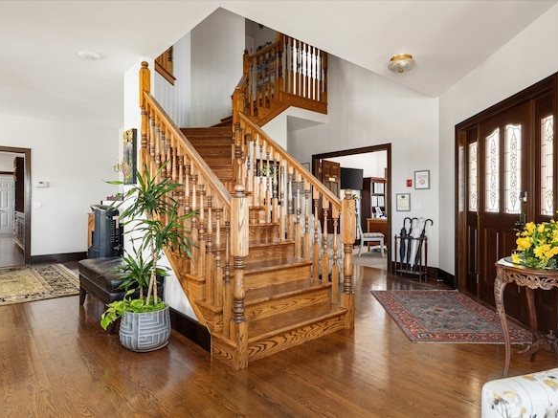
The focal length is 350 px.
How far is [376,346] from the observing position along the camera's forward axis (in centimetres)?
272

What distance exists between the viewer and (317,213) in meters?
3.33

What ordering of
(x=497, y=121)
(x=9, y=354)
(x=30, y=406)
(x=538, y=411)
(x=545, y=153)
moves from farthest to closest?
1. (x=497, y=121)
2. (x=545, y=153)
3. (x=9, y=354)
4. (x=30, y=406)
5. (x=538, y=411)

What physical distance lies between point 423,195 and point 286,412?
4377 mm

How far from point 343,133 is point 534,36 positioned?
3.54 m

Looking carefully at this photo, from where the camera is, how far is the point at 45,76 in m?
4.15

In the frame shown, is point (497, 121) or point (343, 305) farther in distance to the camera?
point (497, 121)

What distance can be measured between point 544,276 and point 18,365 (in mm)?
3400

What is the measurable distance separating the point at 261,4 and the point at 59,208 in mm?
5702

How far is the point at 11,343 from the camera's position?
2710 millimetres

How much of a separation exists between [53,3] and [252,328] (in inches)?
114

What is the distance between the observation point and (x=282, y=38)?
567 cm

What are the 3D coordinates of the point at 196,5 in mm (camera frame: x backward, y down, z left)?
(-2671, -1571, 635)

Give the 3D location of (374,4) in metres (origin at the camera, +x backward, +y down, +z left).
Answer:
(-2.68, -1.57, -0.73)

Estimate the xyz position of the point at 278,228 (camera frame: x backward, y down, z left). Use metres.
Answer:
(-3.90, 0.21, 0.01)

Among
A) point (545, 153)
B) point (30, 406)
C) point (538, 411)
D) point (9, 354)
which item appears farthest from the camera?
point (545, 153)

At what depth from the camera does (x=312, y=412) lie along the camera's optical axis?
1.84 metres

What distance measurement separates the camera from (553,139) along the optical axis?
2.77 m

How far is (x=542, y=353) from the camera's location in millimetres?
2606

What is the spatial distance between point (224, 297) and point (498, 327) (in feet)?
8.05

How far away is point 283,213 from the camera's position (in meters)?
3.68

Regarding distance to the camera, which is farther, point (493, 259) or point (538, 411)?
point (493, 259)
